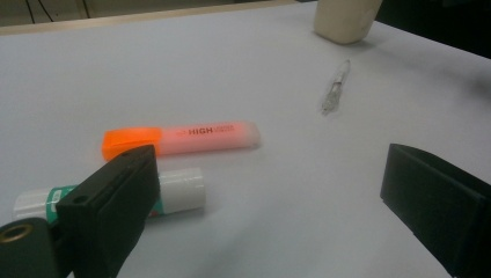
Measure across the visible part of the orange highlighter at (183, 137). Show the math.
Real span ≈ 11.9 cm
Edges: (102, 145), (257, 130)
Apparent span = √((257 − 102)² + (145 − 130)²) = 156 px
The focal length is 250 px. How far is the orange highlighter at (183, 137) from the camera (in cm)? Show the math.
Distance = focal length × real span ÷ apparent span = 250 × 11.9 ÷ 156 = 19.1 cm
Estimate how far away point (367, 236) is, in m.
0.168
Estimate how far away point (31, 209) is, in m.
0.131
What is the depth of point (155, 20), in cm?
40.5
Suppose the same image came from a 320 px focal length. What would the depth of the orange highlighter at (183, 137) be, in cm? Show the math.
Distance = focal length × real span ÷ apparent span = 320 × 11.9 ÷ 156 = 24.4 cm
